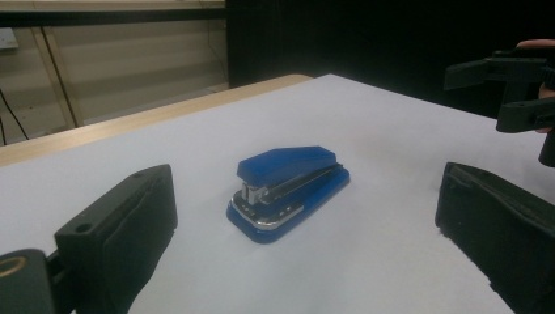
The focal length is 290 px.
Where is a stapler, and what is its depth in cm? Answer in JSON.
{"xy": [293, 177], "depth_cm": 25.5}
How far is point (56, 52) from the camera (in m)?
1.167
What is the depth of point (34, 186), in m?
0.275
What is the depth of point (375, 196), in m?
0.291
